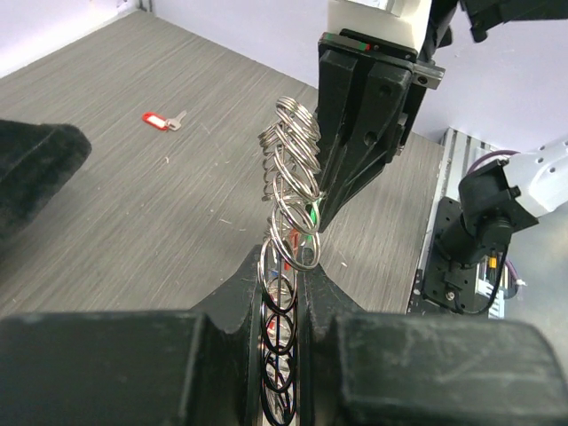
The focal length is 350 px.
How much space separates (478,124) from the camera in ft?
2.271

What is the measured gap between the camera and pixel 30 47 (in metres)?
0.586

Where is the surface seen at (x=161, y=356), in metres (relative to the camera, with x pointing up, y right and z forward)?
(-0.013, -0.012, 0.032)

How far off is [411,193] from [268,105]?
300mm

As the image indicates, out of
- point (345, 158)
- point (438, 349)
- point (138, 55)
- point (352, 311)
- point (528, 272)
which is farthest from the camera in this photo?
point (138, 55)

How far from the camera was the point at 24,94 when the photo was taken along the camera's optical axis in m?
0.537

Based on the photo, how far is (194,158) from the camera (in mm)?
531

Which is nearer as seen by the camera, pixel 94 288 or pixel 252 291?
pixel 252 291

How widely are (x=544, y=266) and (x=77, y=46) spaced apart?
0.885 m

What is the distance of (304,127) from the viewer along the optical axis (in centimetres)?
12.2

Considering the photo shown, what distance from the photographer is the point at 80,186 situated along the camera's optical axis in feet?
1.515

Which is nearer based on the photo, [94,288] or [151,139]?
[94,288]

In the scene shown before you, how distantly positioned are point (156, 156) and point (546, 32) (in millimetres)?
635

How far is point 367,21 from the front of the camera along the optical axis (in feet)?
0.659

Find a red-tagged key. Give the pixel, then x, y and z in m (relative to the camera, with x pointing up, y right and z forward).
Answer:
(160, 119), at (0.154, -0.200, 0.561)

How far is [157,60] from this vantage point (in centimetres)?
65.5

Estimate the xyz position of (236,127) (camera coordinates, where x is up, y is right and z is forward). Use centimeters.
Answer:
(14.8, -8.1, 59.0)

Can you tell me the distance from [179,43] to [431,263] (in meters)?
0.633
